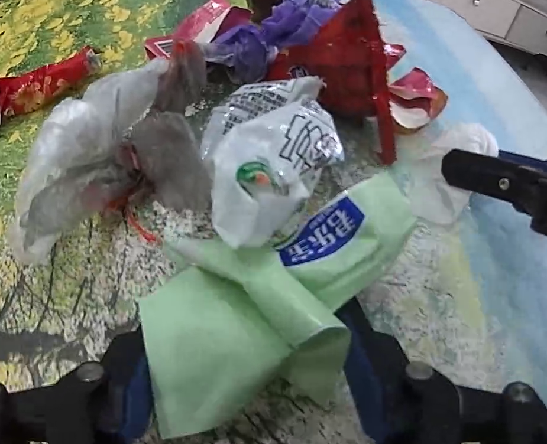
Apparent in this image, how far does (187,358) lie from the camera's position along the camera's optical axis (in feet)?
0.313

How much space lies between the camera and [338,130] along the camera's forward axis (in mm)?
202

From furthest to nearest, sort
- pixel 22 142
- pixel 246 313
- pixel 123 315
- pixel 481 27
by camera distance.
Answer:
1. pixel 481 27
2. pixel 22 142
3. pixel 123 315
4. pixel 246 313

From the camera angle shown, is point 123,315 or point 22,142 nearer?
point 123,315

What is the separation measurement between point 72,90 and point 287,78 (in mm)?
133

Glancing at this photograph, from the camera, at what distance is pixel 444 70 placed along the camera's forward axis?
0.889 feet

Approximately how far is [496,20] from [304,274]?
177.2cm

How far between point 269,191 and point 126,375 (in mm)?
65

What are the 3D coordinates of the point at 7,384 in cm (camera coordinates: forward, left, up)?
(10.0, 9.9, -6.4)

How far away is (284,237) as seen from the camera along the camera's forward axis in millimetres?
118

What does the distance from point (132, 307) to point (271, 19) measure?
0.162 metres

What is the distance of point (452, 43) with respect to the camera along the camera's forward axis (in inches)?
12.24

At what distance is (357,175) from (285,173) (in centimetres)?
8.2

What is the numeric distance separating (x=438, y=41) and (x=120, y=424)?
0.386 m

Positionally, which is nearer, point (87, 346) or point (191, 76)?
point (87, 346)

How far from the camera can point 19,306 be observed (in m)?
0.118

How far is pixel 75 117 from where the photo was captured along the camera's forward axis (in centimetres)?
13.5

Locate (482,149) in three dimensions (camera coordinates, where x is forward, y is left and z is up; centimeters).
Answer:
(17.4, -11.6, 3.9)

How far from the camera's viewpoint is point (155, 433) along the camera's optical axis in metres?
0.105

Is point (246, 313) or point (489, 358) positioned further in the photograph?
point (489, 358)

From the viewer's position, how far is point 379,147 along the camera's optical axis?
0.651 feet

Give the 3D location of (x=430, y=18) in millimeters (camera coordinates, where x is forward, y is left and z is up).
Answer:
(340, -183, 230)

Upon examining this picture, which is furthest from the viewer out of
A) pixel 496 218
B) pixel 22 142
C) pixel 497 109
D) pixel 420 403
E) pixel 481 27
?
pixel 481 27
